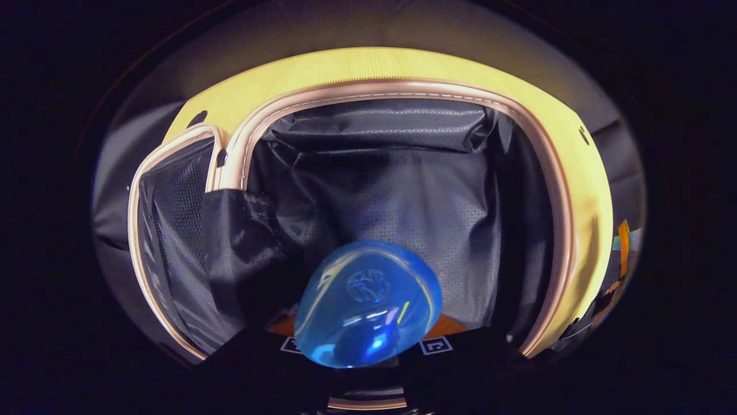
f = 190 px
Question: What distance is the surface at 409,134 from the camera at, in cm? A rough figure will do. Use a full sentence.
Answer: The z-distance from the camera to the surface at 409,134 is 12 centimetres.

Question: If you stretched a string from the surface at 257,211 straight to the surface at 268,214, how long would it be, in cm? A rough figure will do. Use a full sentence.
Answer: In the real scene, the surface at 257,211 and the surface at 268,214 are separated by 1 centimetre, point to point.

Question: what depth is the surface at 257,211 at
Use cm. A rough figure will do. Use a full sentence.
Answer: The surface at 257,211 has a depth from the camera of 10 centimetres.

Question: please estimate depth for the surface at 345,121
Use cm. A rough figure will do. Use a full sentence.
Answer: In camera coordinates, the surface at 345,121 has a depth of 11 centimetres.

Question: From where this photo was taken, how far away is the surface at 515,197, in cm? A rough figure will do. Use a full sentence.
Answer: The distance between the camera and the surface at 515,197 comes out to 11 centimetres.

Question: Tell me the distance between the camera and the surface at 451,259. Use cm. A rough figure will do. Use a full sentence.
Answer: Measured from the camera, the surface at 451,259 is 13 centimetres away.

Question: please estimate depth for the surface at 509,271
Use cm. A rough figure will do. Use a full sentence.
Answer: From where the picture was taken, the surface at 509,271 is about 11 centimetres away.

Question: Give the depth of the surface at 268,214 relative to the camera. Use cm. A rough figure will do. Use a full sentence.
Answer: The depth at the surface at 268,214 is 11 centimetres.

